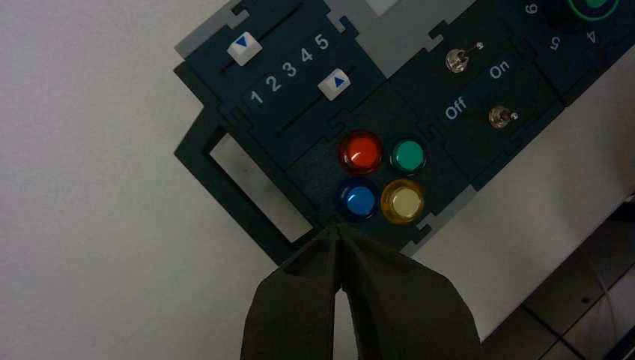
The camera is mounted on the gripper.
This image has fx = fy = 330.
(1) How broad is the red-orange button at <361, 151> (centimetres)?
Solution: 3.0 cm, roughly.
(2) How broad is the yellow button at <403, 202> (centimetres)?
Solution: 3.0 cm, roughly.
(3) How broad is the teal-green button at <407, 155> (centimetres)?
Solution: 2.4 cm, roughly.
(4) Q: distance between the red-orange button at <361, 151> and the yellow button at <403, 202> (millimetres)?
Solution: About 47 mm apart.
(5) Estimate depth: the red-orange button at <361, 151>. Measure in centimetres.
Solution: Looks like 22.0 cm.
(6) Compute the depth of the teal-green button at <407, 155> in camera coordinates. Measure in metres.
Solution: The camera is 0.225 m from the teal-green button at <407, 155>.
